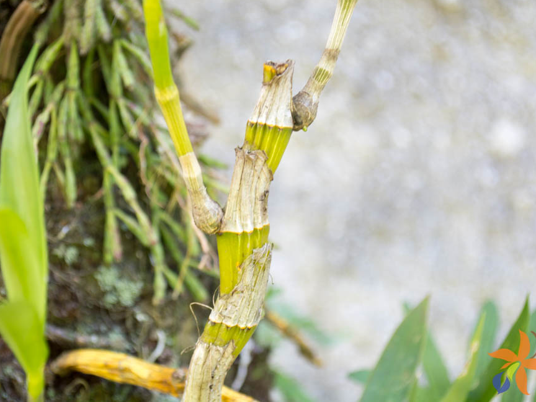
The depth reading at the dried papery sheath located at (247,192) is twenty-one centimetres.
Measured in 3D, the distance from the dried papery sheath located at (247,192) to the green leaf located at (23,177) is seven centimetres.
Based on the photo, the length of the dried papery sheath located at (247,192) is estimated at three centimetres.
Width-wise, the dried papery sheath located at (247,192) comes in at one centimetre.
